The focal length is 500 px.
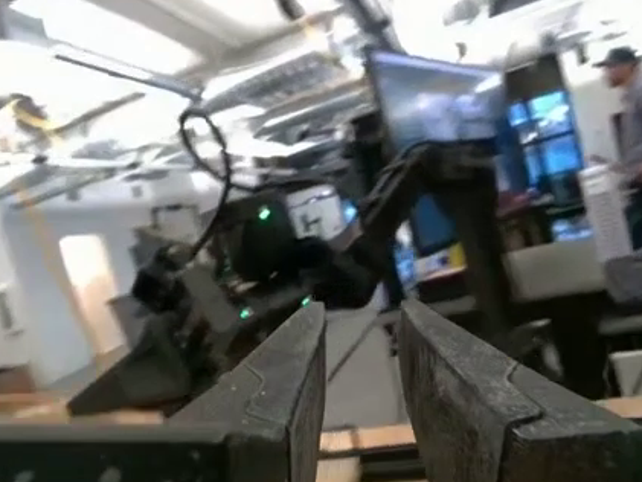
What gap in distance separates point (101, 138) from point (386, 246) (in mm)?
4805

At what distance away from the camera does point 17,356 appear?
5258 millimetres

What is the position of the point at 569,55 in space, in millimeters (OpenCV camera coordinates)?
(2291, -1708, 4537)

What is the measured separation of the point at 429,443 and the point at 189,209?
219.95 inches

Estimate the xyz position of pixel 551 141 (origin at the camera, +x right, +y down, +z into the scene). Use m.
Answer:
(2.176, -0.944, 4.659)

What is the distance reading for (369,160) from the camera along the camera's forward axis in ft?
3.63

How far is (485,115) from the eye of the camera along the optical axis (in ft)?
4.18

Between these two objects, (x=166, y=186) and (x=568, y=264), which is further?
(x=166, y=186)

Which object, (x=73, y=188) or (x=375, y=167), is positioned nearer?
(x=375, y=167)

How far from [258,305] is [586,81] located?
503.6 centimetres

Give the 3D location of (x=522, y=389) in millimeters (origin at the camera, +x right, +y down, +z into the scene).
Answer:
(27, 20, 66)

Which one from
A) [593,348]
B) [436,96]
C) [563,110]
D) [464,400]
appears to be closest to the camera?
[464,400]

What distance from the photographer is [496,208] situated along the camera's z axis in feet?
2.03

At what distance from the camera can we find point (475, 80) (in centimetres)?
126.0

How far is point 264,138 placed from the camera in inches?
209.39

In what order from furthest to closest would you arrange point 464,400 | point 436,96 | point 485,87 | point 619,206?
1. point 619,206
2. point 485,87
3. point 436,96
4. point 464,400

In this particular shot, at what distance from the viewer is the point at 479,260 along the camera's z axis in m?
0.63

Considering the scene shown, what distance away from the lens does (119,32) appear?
3670 mm

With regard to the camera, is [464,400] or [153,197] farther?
[153,197]

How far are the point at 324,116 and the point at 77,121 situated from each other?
2411 millimetres

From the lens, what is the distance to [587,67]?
14.802 ft

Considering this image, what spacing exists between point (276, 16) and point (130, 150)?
2.11 metres

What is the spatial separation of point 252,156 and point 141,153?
1163 millimetres
